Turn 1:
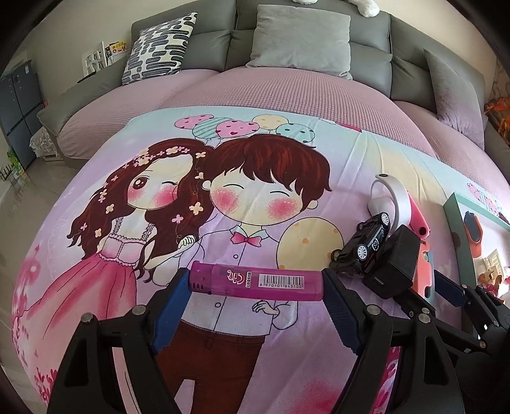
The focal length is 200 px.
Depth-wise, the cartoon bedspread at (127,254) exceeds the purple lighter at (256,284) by 0.05 m.
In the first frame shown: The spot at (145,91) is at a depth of 0.52 m.
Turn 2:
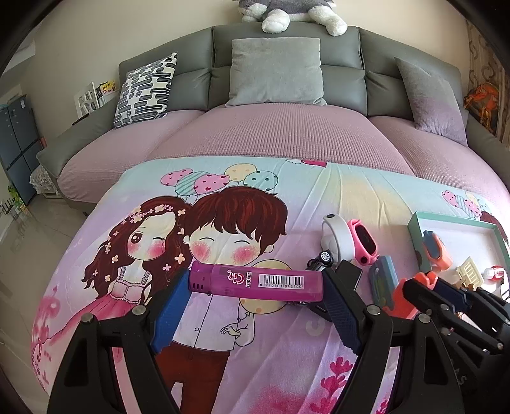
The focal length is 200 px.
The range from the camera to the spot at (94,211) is 0.31 m.
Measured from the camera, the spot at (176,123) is 0.69 m away.
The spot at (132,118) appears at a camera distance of 0.76 m.
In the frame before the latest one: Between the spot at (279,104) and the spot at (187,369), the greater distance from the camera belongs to the spot at (279,104).
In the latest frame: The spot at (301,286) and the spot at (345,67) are 1.03 m apart.
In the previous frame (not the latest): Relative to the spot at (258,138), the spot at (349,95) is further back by 0.16 m.
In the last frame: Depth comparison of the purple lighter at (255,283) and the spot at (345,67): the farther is the spot at (345,67).
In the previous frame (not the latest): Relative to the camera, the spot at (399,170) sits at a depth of 0.22 m.
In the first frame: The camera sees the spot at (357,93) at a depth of 0.43 m.
